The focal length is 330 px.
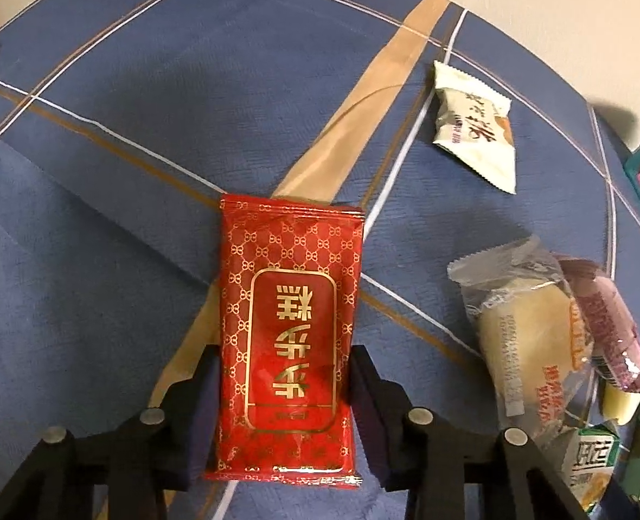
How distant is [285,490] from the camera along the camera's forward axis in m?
0.11

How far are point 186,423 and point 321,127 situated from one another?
150 millimetres

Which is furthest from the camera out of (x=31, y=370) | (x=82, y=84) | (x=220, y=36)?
(x=220, y=36)

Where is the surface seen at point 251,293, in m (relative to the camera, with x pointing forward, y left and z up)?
(0.113, 0.023, -0.012)

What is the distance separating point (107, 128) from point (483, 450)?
0.21 metres

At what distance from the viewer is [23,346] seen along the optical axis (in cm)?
10.1

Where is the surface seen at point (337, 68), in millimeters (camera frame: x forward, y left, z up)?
(186, -14, 121)

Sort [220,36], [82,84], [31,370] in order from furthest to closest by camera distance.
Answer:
1. [220,36]
2. [82,84]
3. [31,370]

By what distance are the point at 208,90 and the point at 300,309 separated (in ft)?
0.44

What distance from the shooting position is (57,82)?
0.15 m

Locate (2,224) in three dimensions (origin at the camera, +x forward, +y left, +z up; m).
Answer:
(0.114, 0.164, 0.021)

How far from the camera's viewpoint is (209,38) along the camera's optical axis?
17.9 centimetres

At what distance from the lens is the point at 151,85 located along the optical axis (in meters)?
0.16

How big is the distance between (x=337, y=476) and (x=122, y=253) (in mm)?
125

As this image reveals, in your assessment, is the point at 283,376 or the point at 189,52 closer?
the point at 283,376

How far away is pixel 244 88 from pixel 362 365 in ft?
0.51

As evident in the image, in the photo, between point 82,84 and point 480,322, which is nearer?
point 480,322

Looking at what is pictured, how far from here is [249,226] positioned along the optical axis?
0.12 metres

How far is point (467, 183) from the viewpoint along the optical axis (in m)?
0.17

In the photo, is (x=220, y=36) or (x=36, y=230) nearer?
(x=36, y=230)

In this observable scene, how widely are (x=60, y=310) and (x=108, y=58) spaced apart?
172 mm

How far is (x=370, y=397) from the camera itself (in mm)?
87

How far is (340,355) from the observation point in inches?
4.45
